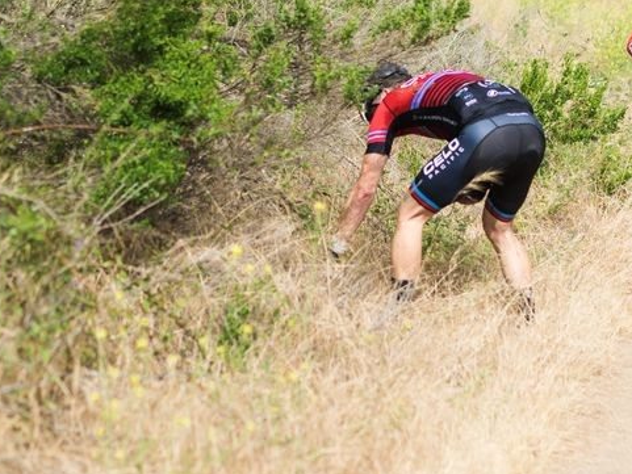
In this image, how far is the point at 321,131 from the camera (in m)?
7.99

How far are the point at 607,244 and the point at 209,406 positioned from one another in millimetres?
3931

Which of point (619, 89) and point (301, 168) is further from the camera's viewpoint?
point (619, 89)

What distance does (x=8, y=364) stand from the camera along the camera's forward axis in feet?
16.4

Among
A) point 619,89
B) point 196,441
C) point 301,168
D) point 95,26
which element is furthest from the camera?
point 619,89

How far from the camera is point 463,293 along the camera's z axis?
7.27m

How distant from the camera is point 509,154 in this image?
6.69m

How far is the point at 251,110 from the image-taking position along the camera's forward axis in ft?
23.5

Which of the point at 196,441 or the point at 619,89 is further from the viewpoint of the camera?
the point at 619,89

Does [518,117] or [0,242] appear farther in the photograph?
[518,117]

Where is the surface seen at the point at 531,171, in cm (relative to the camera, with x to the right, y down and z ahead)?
(104, -32, 683)

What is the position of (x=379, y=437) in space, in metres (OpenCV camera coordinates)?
(0.23, 0.73, 5.26)

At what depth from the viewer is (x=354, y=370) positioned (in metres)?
5.91

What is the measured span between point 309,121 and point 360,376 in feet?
7.89

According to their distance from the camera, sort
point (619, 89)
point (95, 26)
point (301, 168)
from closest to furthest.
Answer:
point (95, 26)
point (301, 168)
point (619, 89)

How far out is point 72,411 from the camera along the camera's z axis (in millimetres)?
4984

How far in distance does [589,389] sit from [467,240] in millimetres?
1787

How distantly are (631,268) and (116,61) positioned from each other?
11.2ft

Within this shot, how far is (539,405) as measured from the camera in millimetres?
5987

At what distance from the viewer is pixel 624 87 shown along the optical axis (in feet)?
43.0

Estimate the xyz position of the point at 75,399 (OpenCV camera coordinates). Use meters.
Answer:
(-0.86, 0.58, 5.08)

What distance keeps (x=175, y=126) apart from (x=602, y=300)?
2.51 metres

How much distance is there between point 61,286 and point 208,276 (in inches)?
38.2
